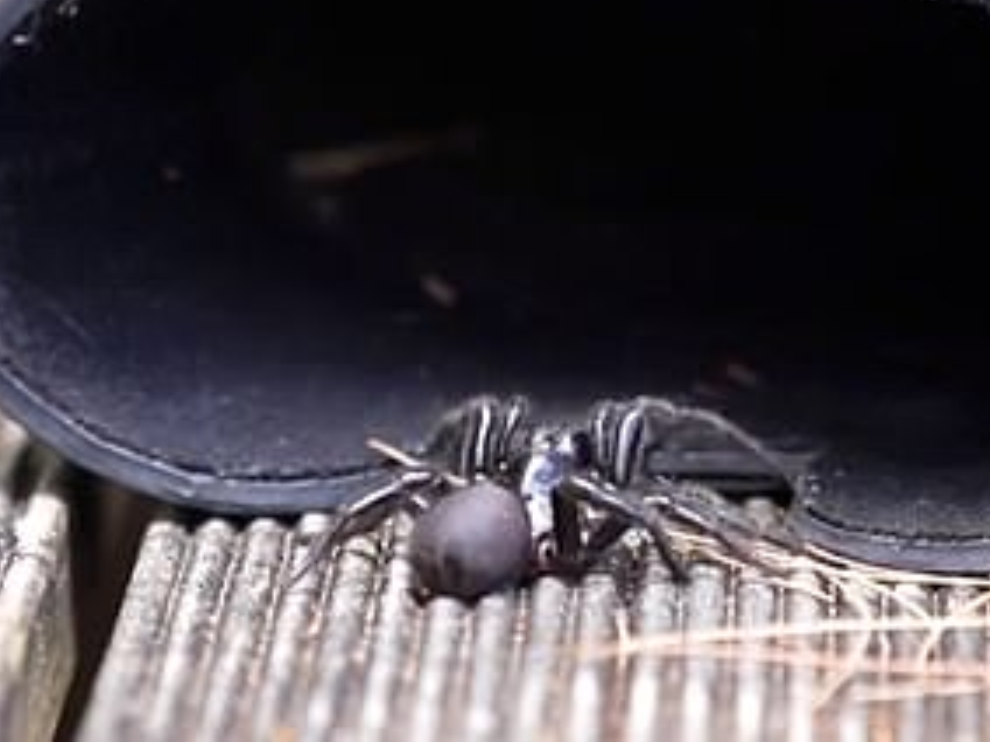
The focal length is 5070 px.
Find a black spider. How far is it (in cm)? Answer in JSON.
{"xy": [543, 495], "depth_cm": 45.2}
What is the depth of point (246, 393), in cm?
47.9
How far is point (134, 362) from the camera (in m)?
0.474
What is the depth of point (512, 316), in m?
0.499
